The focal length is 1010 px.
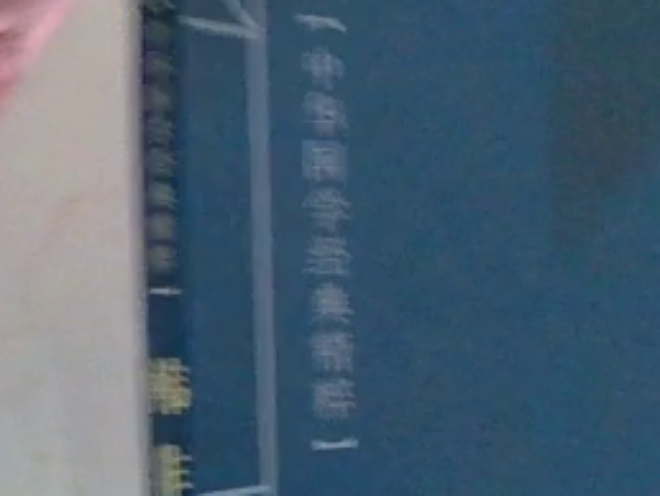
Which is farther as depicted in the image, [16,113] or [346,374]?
[16,113]

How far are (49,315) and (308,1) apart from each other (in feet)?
0.634

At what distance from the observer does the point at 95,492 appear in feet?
0.923

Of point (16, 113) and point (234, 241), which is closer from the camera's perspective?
point (234, 241)

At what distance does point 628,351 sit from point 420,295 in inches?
1.14

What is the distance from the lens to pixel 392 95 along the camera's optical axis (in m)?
0.117

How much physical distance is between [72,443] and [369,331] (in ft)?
0.619

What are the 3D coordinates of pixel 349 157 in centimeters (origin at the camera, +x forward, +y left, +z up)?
(11.3, -0.2, 1.0)

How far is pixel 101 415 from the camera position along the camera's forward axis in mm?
289

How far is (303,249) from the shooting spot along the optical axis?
0.110 meters

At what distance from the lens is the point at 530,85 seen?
0.410 feet

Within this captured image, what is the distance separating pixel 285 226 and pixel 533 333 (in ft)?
0.112

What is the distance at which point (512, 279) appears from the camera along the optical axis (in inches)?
4.79

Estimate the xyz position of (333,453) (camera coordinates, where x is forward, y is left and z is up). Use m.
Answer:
(0.110, 0.000, -0.023)

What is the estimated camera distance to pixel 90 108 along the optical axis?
1.033 feet

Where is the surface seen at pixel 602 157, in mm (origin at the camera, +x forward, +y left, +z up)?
(128, -33, 11)

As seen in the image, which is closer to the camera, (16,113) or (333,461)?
(333,461)

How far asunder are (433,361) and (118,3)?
0.252 meters

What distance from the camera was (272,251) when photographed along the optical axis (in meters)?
0.108

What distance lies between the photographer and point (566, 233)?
0.410 feet
